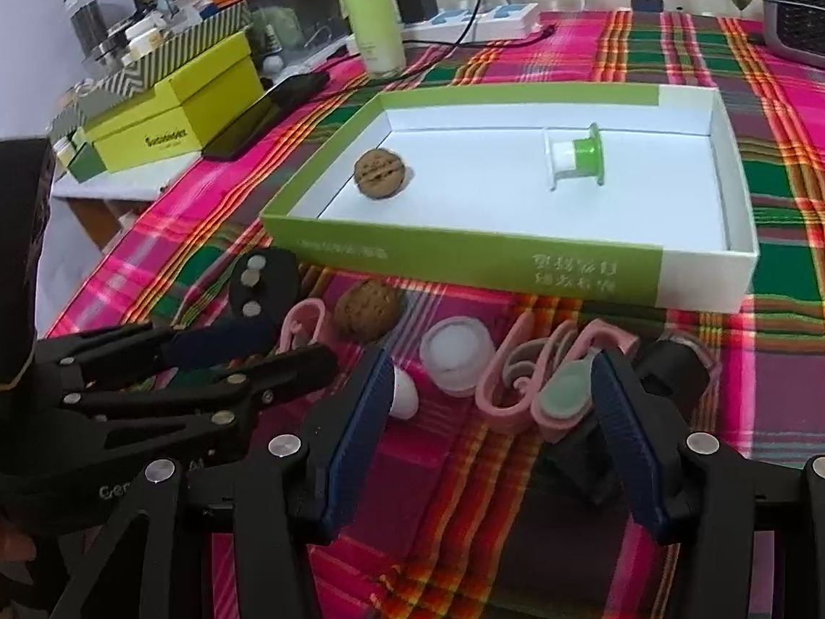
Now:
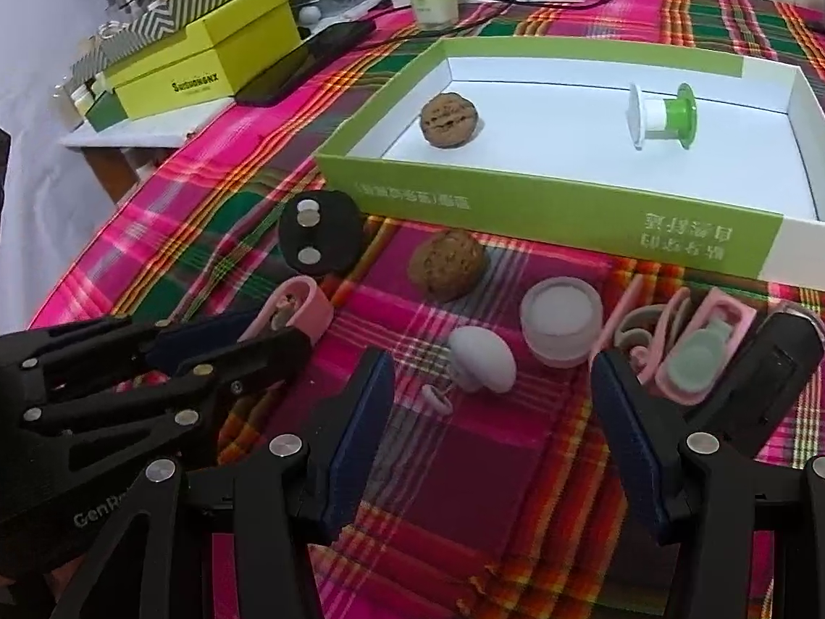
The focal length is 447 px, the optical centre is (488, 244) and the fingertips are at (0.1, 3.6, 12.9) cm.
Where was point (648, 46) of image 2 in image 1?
[571, 84]
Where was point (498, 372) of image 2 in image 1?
[403, 402]
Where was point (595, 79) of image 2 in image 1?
[520, 121]
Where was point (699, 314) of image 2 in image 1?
[576, 346]
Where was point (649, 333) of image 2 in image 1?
[533, 365]
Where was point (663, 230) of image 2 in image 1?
[552, 269]
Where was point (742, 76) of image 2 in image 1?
[659, 105]
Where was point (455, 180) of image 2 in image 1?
[375, 235]
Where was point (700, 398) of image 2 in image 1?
[571, 423]
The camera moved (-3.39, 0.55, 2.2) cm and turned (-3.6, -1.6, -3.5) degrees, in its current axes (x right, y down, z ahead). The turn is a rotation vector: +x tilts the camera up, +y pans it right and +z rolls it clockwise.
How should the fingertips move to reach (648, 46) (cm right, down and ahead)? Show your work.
Match in image 1: (571, 84)
Lens distortion: too large to triangulate
Estimated depth ≈ 24.0 cm
Right of the camera ≈ 9.7 cm
Down from the camera ≈ -12.1 cm
From the fingertips = (right, down, depth) − fingertips = (9.7, -12.1, 24.0) − (0.1, 3.6, 12.9) = (9.6, -15.7, 11.1) cm
If I closed now, would that point be between the fingertips? no
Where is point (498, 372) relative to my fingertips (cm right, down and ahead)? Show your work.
Match in image 1: (403, 402)
Lens distortion: too large to triangulate
Estimated depth ≈ 13.2 cm
Right of the camera = (x − centre x) × depth / focal length = (498 − 488) × 13.2 / 447 = 0.3 cm
Down from the camera = (y − centre y) × depth / focal length = (372 − 244) × 13.2 / 447 = 3.8 cm
From the fingertips = (right, down, depth) − fingertips = (0.3, 3.8, 13.2) − (0.1, 3.6, 12.9) = (0.2, 0.2, 0.3) cm
If I closed now, would that point be between the fingertips? yes
